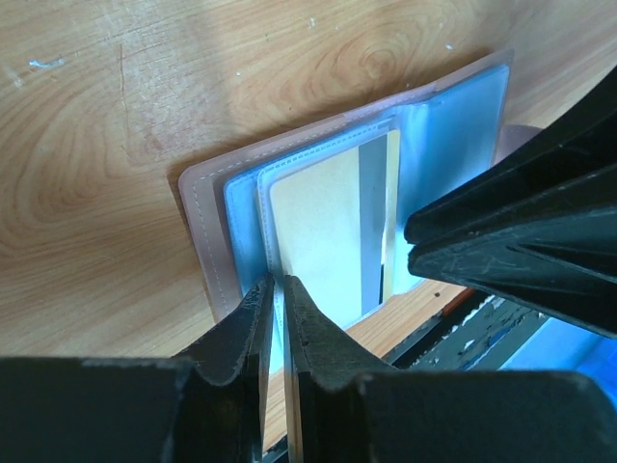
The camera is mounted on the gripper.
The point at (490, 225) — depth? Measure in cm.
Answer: I'd say 14.7 cm.
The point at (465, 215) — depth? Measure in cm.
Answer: I'd say 16.9 cm.
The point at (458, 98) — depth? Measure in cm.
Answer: I'd say 17.2 cm.
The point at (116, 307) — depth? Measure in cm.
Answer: I'd say 12.3 cm.
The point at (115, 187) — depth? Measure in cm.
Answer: I'd say 10.8 cm.
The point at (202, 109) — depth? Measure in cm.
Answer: I'd say 11.4 cm.
